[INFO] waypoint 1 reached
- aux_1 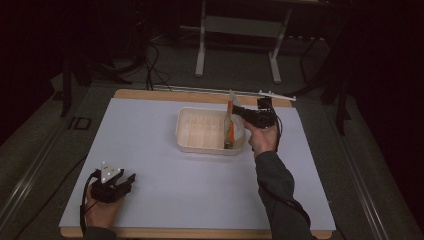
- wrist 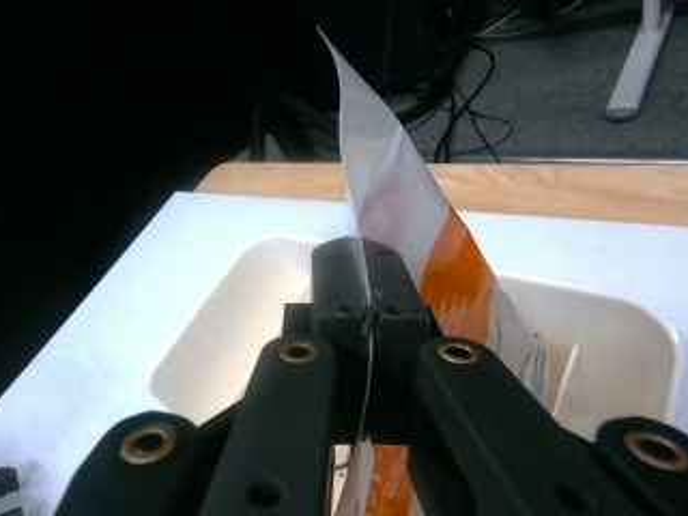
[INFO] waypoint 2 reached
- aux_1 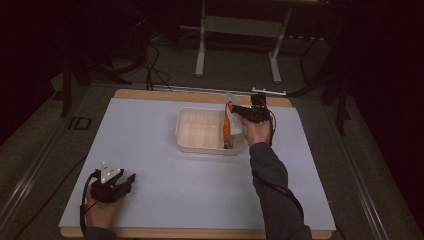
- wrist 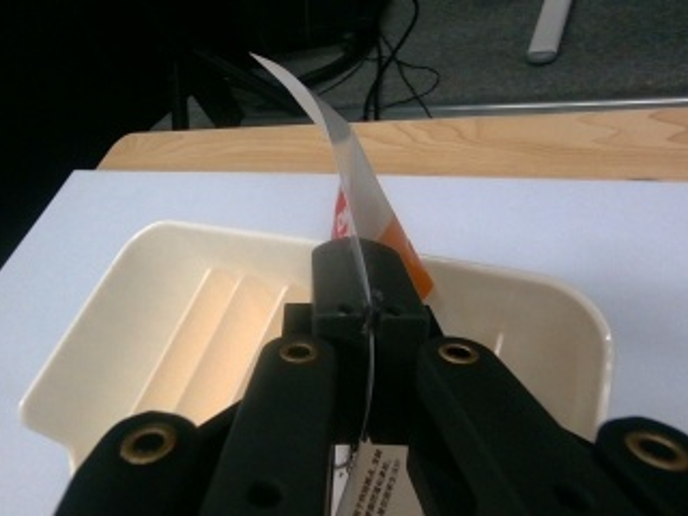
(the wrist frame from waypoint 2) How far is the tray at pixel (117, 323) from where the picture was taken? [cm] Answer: 25.1 cm
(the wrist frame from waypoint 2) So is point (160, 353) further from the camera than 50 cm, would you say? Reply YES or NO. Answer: NO
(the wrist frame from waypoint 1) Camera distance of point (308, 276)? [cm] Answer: 31.1 cm
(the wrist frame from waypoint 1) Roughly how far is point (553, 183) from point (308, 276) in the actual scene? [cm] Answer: 22.6 cm
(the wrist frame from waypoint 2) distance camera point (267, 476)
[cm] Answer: 4.9 cm
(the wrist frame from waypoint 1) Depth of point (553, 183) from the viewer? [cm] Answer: 39.8 cm
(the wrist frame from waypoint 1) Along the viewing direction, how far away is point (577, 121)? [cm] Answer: 136.1 cm
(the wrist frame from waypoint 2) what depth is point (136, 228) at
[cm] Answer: 41.8 cm
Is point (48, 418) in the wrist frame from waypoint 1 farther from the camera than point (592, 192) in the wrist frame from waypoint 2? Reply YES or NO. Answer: YES
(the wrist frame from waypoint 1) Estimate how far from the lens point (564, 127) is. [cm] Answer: 136.3 cm
